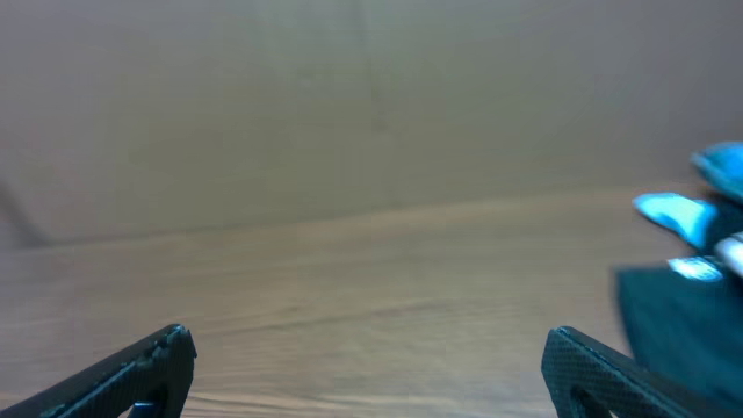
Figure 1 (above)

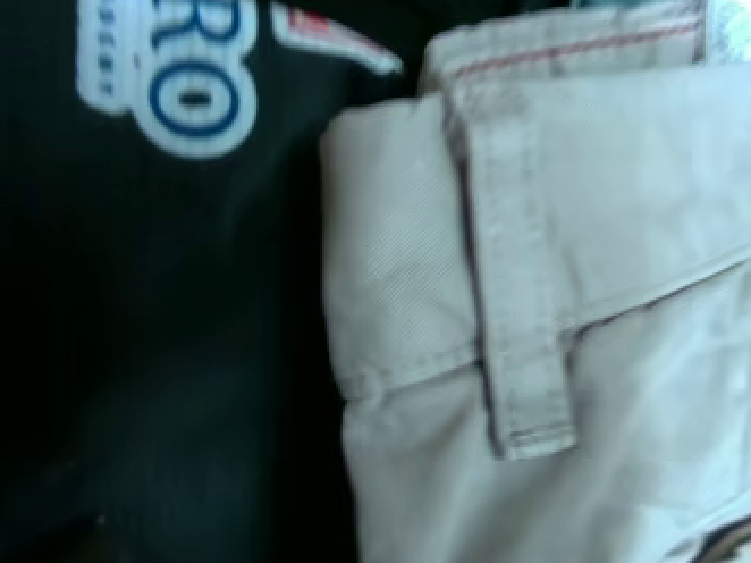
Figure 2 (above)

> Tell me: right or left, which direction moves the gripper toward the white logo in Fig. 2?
left
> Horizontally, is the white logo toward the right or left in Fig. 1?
right
